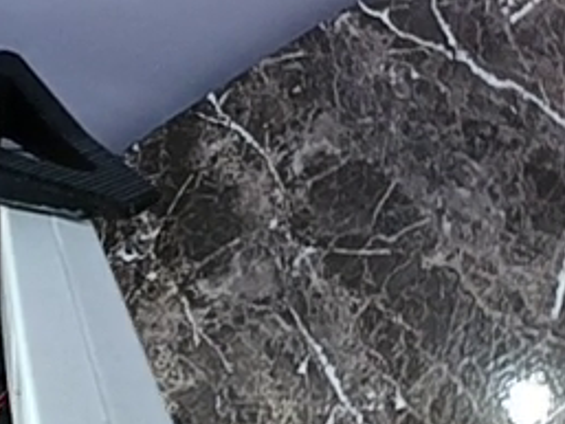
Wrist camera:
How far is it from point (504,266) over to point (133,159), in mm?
368 mm
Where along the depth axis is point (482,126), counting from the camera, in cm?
52 cm
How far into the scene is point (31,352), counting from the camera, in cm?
11 cm
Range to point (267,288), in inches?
20 in
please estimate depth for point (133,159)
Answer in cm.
68 cm
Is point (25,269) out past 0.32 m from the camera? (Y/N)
N
